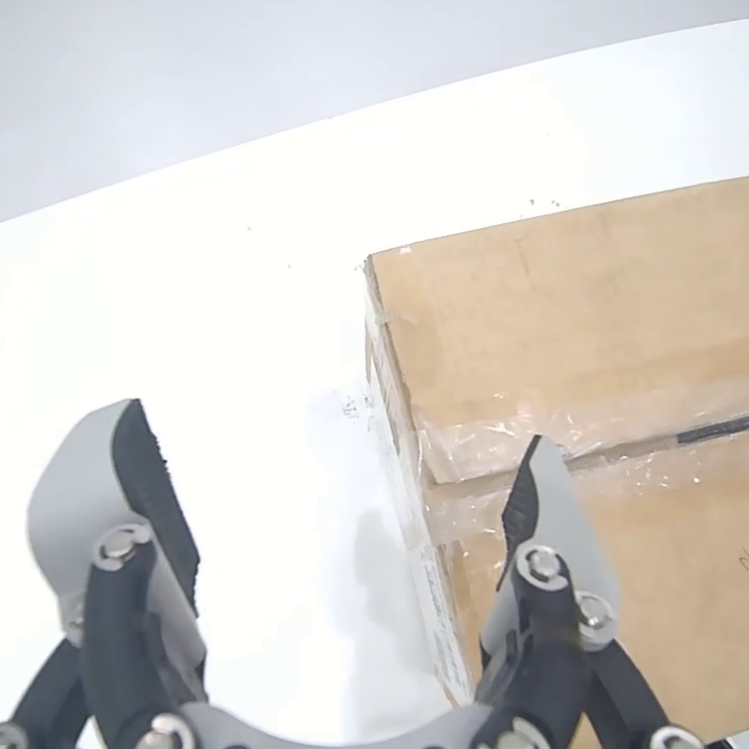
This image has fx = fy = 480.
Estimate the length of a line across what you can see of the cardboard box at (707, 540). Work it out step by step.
Actual span ≈ 24.1 cm
Endpoints: (639, 199), (745, 727)
Span in pixels = sqrt((745 - 639)^2 + (727 - 199)^2) = 539 px
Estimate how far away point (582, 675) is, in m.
0.07
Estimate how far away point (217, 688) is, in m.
0.34
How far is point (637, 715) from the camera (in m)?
0.07
